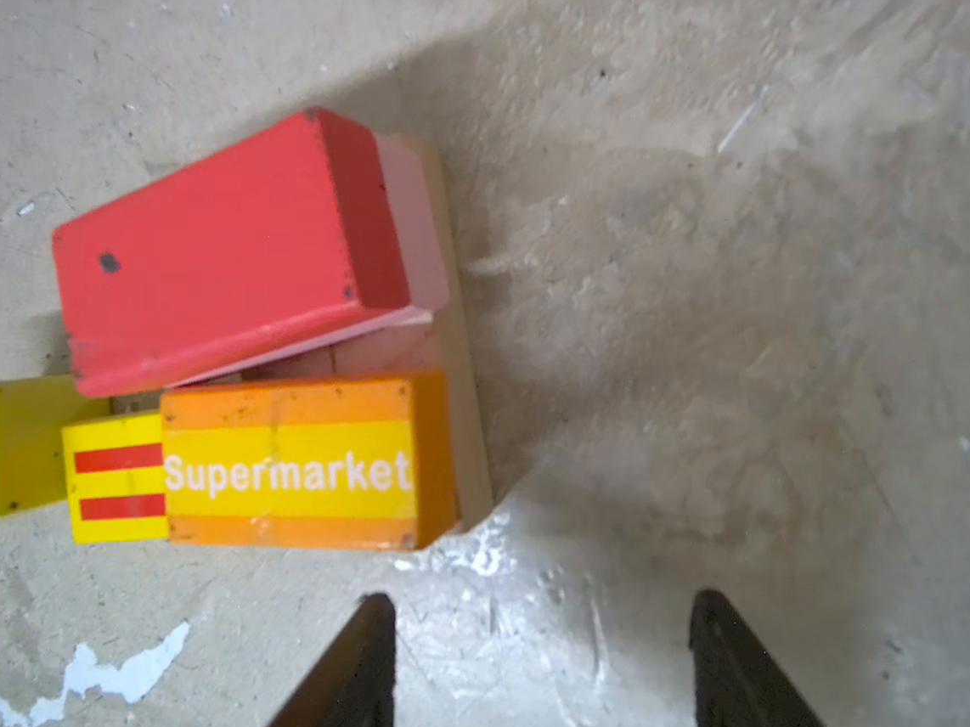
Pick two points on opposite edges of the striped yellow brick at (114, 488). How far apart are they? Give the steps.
True size ≈ 2.8 cm
Edge pixels: (110, 416), (118, 542)
Size in the image = √((118 - 110)² + (542 - 416)²) = 126 px
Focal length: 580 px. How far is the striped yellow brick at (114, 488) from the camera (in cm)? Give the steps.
Depth = focal length × true size / size in the image = 580 × 2.8 / 126 = 12.9 cm
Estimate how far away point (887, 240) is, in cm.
10.0
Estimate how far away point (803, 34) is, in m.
0.10
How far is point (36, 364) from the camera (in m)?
0.17
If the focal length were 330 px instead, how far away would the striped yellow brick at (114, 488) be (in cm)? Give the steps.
Depth = focal length × true size / size in the image = 330 × 2.8 / 126 = 7.3 cm
